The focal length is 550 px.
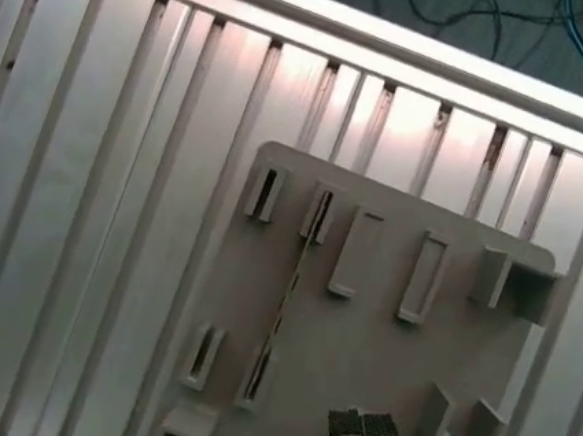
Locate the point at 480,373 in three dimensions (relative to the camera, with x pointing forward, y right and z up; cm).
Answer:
(34.5, 12.3, -10.1)

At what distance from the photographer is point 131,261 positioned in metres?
0.36

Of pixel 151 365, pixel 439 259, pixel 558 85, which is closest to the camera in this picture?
pixel 439 259

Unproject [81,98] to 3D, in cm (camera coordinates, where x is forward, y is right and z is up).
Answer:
(36.2, -13.6, 7.8)

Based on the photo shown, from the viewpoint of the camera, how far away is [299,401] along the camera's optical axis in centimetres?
34.9

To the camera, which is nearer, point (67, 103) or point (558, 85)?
point (67, 103)

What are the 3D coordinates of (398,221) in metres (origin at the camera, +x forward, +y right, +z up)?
(0.345, 0.069, -0.002)

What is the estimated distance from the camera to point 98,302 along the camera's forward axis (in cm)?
36.1

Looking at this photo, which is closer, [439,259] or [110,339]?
[439,259]

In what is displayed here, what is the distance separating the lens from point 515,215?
35.1cm

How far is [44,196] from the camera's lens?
0.36 m

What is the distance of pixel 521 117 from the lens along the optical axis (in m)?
0.35

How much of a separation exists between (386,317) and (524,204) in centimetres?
11.9

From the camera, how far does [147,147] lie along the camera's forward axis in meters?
0.36

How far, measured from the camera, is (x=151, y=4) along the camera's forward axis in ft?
1.18

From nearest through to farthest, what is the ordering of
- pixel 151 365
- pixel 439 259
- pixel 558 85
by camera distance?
1. pixel 439 259
2. pixel 151 365
3. pixel 558 85

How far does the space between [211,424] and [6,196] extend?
0.20 metres

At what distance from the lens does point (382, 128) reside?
35.6 centimetres

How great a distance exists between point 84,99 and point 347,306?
0.22m

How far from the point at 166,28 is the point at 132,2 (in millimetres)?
28

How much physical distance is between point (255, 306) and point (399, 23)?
0.99 metres

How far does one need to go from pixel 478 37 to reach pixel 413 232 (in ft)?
3.19
